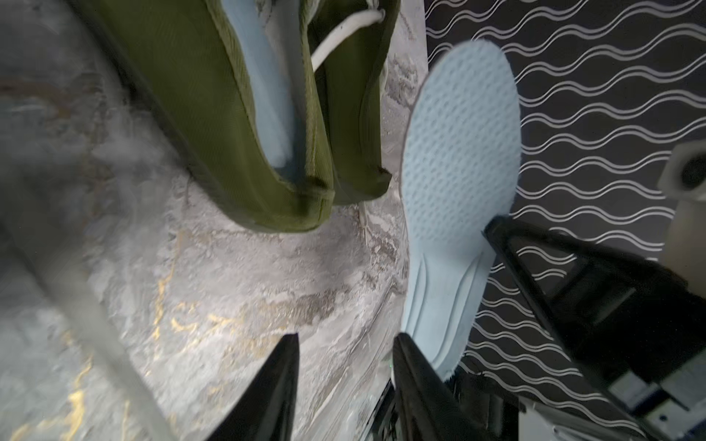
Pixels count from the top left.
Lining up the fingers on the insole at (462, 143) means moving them 2.8 inches to the right and 2.1 inches up.
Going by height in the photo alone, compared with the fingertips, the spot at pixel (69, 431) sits lower.
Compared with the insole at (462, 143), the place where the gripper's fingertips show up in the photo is lower.
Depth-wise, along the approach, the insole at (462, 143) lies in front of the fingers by 3.7 inches.
